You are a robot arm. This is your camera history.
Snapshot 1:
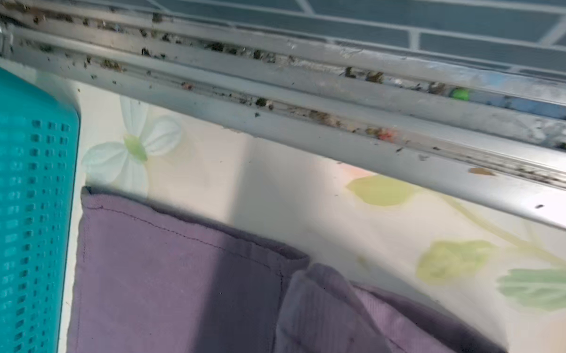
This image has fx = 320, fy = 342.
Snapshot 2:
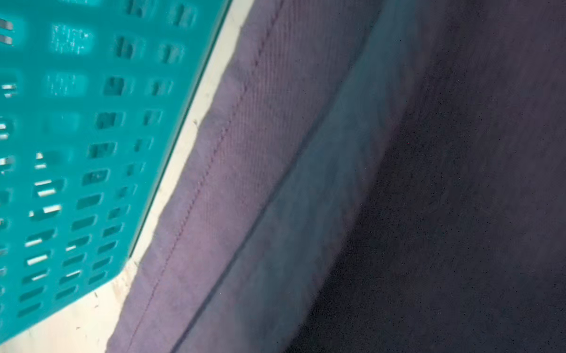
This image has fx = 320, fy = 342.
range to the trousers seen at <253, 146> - 4 inches.
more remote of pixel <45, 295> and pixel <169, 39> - Pixel <45, 295>.
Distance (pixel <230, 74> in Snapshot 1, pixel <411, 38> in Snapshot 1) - 5 inches.
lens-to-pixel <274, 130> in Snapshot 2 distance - 4 inches.
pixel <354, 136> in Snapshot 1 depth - 9 inches.
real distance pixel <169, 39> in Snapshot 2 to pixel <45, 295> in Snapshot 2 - 4 inches.
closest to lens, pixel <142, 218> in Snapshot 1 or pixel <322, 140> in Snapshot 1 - Pixel <322, 140> in Snapshot 1.
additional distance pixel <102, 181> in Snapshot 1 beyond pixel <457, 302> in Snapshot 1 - 4 inches.
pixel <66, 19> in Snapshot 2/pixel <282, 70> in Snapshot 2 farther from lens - Pixel <282, 70> in Snapshot 2.
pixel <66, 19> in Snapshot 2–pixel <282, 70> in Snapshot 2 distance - 2 inches.
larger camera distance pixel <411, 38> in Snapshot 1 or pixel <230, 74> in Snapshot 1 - Pixel <230, 74> in Snapshot 1.
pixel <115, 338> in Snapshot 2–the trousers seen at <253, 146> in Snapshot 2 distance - 6 inches.
